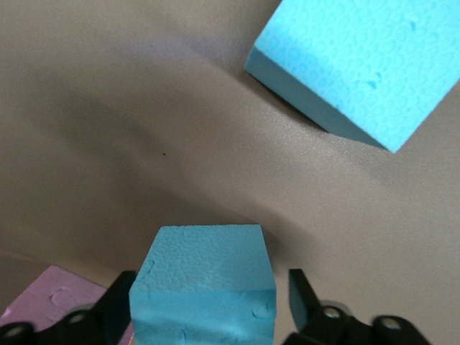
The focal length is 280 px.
<question>Is the light blue foam cube near x=205, y=287 inside 0.03 metres of the manipulator's finger tips? Return a boolean.</question>
<answer>false</answer>
